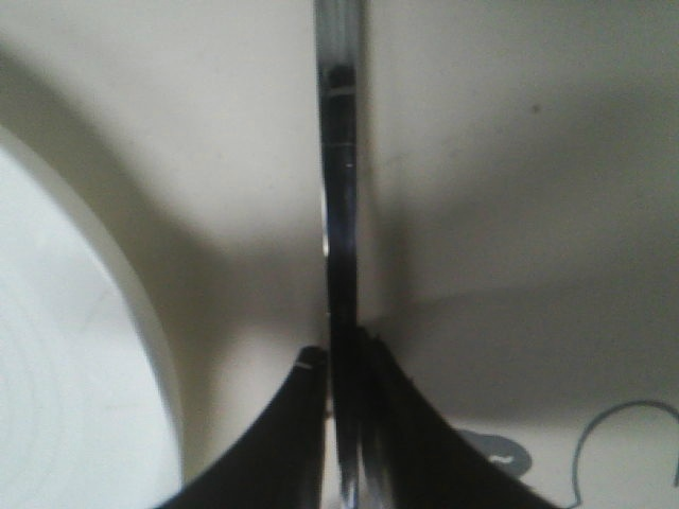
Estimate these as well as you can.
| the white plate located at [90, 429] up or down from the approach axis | down |
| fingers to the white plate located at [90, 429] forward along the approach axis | 0.6 in |
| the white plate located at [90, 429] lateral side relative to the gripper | left |
